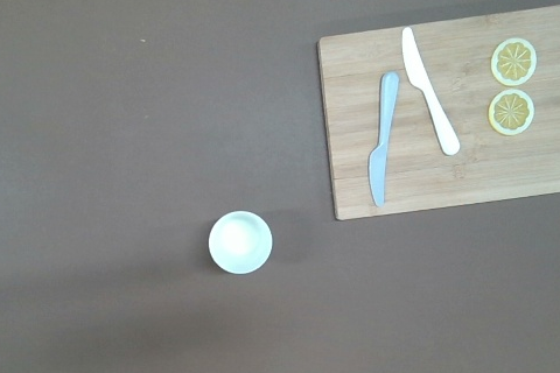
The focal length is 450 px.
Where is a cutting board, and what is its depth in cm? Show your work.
Location: (533, 162)
Edge pixels: (444, 21), (467, 202)
Apparent span = sqrt((467 - 444)**2 + (202 - 21)**2) = 182 px
Physical span ~ 24.0 cm
Distance from the camera = focal length * physical span / apparent span = 450 * 24.0 / 182 = 59.3 cm
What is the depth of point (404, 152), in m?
0.602
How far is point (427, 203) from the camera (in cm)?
61.0
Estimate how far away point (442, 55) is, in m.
0.588
